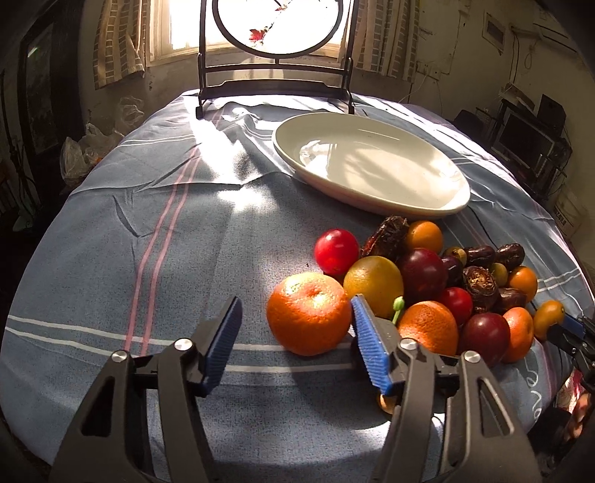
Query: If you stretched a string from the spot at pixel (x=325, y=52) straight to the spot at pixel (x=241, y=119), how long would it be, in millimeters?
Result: around 1017 millimeters
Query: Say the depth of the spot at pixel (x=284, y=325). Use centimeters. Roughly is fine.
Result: around 10 centimeters
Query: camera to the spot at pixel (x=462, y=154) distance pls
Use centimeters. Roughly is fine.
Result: around 43 centimeters
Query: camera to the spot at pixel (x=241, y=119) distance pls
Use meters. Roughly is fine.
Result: around 0.32 meters
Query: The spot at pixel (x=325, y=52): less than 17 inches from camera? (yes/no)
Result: no
